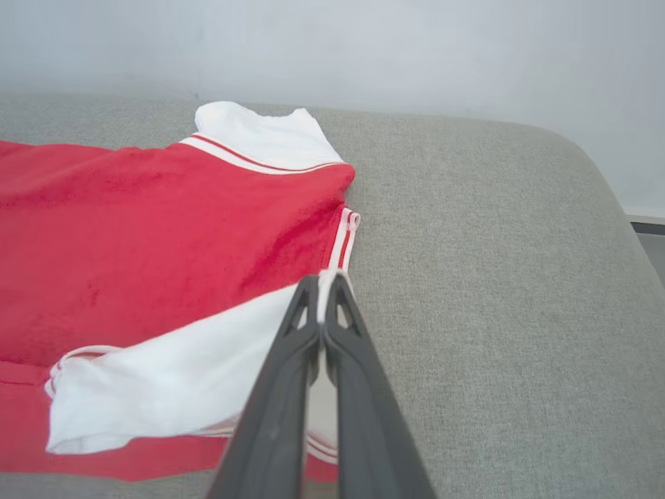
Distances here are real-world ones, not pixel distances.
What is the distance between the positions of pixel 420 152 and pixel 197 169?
0.695ft

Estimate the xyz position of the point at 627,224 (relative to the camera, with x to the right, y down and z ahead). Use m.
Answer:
(0.300, -0.026, 0.338)

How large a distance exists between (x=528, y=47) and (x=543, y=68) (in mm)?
41

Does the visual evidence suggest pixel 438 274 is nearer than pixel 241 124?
Yes

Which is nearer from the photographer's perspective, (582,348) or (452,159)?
(582,348)

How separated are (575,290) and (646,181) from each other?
549mm

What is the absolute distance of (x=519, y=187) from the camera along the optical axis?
335mm

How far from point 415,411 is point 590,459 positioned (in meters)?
0.120

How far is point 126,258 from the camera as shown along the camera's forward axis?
24.3cm

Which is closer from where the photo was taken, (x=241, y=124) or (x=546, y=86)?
(x=241, y=124)

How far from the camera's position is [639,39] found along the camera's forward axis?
43.8cm

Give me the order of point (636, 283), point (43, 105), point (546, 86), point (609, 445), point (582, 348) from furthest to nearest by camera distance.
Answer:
point (546, 86)
point (43, 105)
point (636, 283)
point (582, 348)
point (609, 445)

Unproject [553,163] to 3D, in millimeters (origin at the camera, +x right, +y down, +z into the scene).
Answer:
(240, -93, 370)

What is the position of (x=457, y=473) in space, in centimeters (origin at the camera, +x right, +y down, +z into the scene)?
(7.5, 13.4, 19.2)

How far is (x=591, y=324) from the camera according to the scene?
257mm

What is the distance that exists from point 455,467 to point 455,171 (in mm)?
255

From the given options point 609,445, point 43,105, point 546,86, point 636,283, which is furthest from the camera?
point 546,86

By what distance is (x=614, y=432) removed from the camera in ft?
0.699

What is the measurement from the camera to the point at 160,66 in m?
0.495

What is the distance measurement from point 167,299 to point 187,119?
20.3 cm

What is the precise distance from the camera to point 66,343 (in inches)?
8.23

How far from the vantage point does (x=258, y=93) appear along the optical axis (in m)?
0.524

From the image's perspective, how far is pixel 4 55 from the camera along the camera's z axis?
0.478 meters
